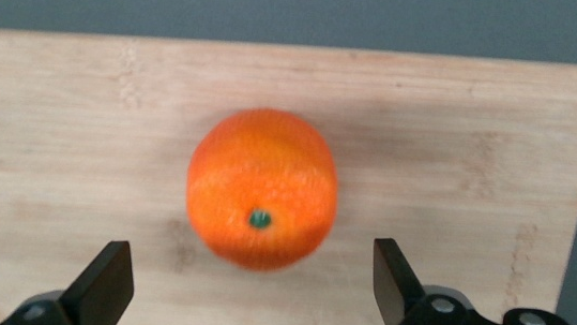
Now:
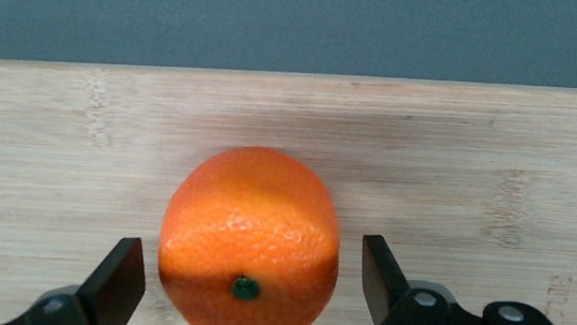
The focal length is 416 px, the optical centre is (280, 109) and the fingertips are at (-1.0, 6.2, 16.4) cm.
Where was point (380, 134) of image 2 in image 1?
[374, 99]
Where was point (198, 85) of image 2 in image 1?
[217, 55]
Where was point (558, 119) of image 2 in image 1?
[527, 88]
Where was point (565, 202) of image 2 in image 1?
[532, 160]
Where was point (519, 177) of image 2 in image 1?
[493, 138]
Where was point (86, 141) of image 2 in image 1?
[118, 103]
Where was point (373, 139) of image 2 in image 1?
[367, 104]
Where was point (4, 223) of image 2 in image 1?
[46, 175]
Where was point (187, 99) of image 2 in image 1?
[207, 67]
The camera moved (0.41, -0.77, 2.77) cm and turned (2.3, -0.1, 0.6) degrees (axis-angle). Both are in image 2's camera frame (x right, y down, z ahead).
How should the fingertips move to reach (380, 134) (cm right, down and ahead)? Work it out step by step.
Match in image 1: (374, 99)
Lens distortion: small
Corrected for the turn = (374, 99) rotated by (-2.3, 0.1, -0.6) degrees = (375, 115)
Disparity in y = 115 − 134 = -19 px
Pixels from centre = 115 − 109 = 6 px
Depth = (focal length × move down − pixels from centre × move ahead) / disparity = (416 × (-0.77) − 6 × 2.77) / (-19) = (-320.32 − 16.62) / (-19) = -336.94 / (-19) = 17.7 cm
Right of the camera = (x − centre x) × depth / focal length = (380 − 280) × 17.7 / 416 = 4.3 cm
Down from the camera = (y − centre y) × depth / focal length = (134 − 109) × 17.7 / 416 = 1.1 cm
From the fingertips = (right, down, depth) − fingertips = (4.3, 1.1, 17.7) − (-1.0, 6.2, 16.4) = (5.3, -5.1, 1.3) cm
Between the fingers? no
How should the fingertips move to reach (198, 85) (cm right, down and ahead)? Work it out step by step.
Match in image 1: (217, 55)
Lens distortion: small
Corrected for the turn = (217, 55) rotated by (-2.3, 0.1, -0.6) degrees = (218, 73)
Disparity in x = 218 − 198 = 20 px
Pixels from centre = 218 − 280 = -62 px
Depth = (focal length × move right − pixels from centre × move ahead) / disparity = (416 × 0.41 − (-62) × 2.77) / 20 = (170.56 − (-171.74)) / 20 = 342.3 / 20 = 17.1 cm
Right of the camera = (x − centre x) × depth / focal length = (198 − 280) × 17.1 / 416 = -3.4 cm
Down from the camera = (y − centre y) × depth / focal length = (85 − 109) × 17.1 / 416 = -1.0 cm
From the fingertips = (right, down, depth) − fingertips = (-3.4, -1.0, 17.1) − (-1.0, 6.2, 16.4) = (-2.4, -7.2, 0.7) cm
Between the fingers? no
